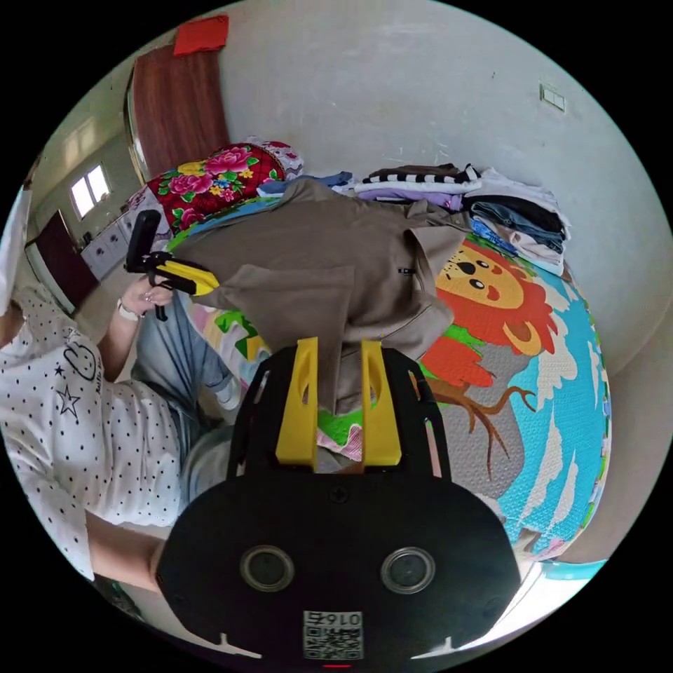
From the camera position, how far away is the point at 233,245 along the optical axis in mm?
449

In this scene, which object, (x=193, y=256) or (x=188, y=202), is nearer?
(x=193, y=256)

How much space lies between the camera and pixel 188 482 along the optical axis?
0.249 meters

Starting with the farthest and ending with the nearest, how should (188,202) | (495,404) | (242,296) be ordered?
(188,202) > (242,296) > (495,404)

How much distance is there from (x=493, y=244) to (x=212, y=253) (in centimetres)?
79.7

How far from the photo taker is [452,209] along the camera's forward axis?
453mm

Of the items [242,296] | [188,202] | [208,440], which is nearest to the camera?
[242,296]

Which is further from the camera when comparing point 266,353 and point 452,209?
point 452,209

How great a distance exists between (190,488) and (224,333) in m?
0.304

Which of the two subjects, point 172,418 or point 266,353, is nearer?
point 266,353

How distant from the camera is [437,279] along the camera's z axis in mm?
308

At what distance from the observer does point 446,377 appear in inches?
7.87

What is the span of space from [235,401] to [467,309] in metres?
0.893

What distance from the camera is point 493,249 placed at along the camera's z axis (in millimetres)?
406

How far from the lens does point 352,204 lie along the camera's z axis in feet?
1.910

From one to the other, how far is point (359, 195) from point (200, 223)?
2.134ft

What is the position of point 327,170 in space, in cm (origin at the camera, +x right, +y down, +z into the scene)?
(-6.3, -97.1, 87.2)

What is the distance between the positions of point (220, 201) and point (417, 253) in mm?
877

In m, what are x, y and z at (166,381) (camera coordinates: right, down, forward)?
(-0.464, 0.104, 0.408)

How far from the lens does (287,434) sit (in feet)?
0.215

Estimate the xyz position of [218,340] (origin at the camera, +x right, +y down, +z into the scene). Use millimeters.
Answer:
(-216, -4, 318)

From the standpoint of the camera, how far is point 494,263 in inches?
13.75

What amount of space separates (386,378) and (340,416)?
0.382 ft
